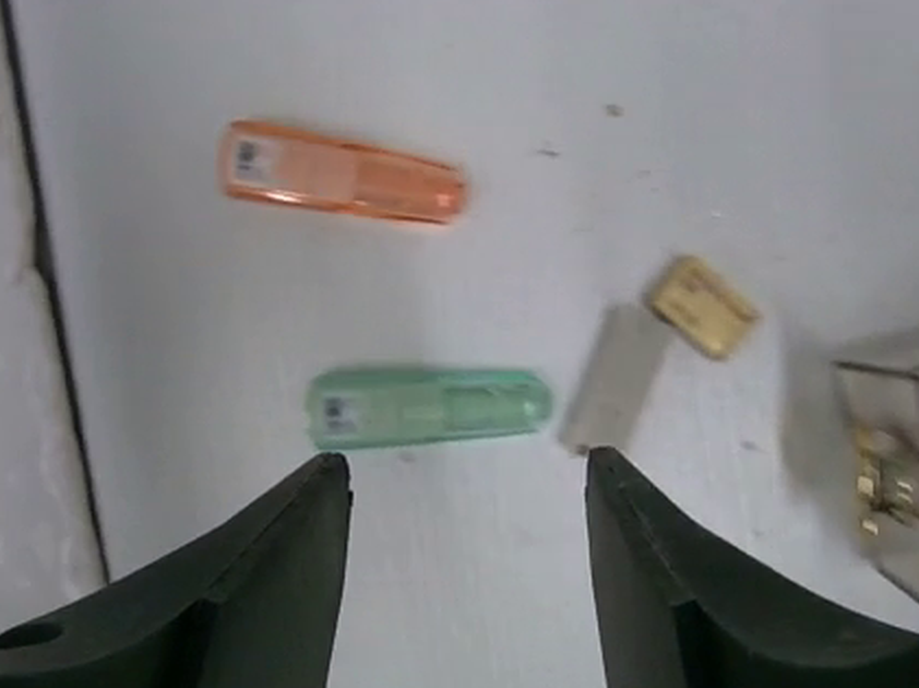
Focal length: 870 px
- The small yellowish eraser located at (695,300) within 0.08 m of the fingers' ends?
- No.
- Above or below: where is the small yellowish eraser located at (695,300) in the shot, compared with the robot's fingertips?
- Above.
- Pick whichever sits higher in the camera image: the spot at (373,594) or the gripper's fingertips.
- The gripper's fingertips.
